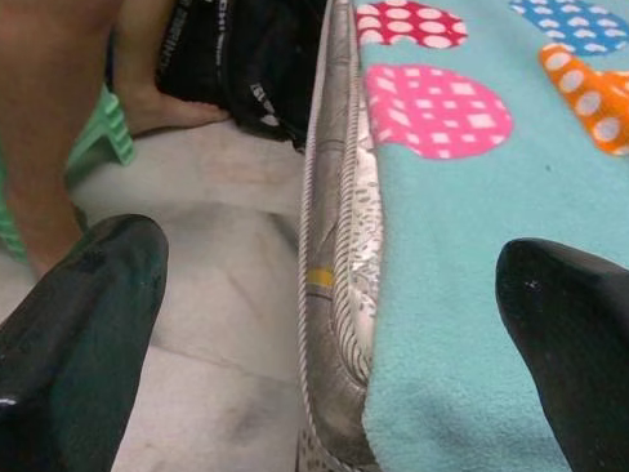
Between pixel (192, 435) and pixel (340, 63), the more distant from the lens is pixel (192, 435).
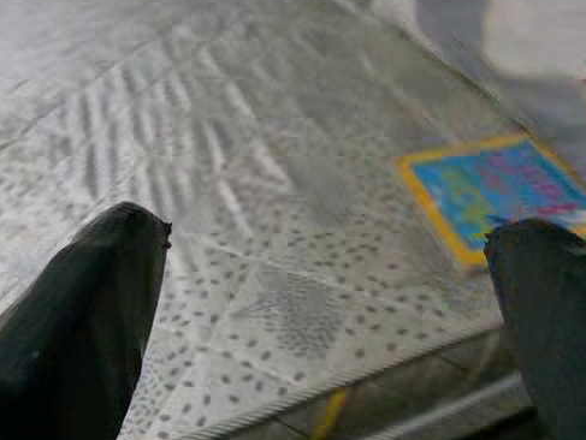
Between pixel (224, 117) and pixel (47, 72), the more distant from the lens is pixel (47, 72).
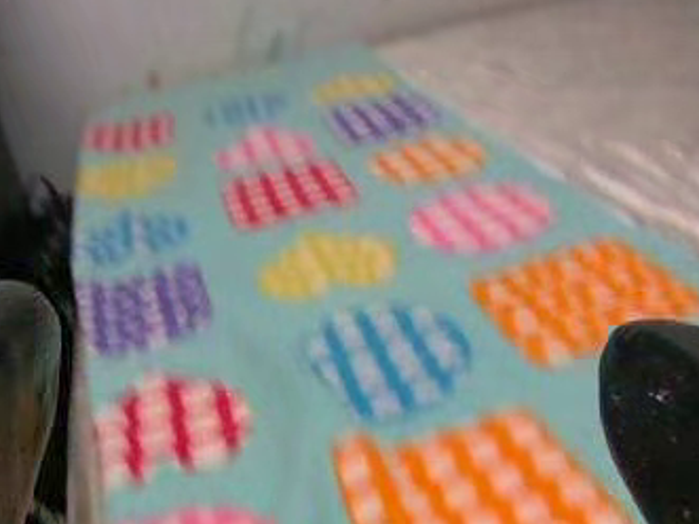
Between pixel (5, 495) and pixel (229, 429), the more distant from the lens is pixel (229, 429).
